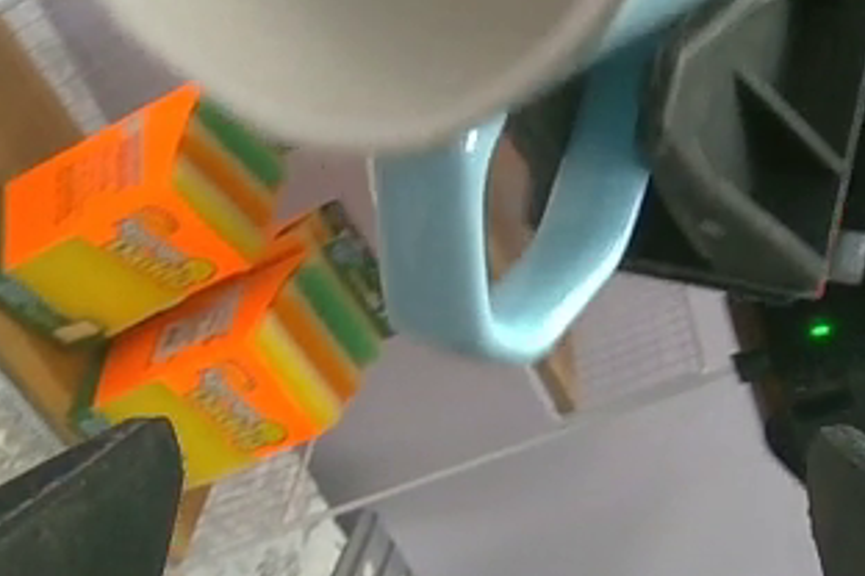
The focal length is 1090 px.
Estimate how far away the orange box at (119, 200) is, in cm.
54.8
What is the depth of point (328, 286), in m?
0.58
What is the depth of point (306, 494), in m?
0.80
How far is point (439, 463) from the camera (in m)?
0.87
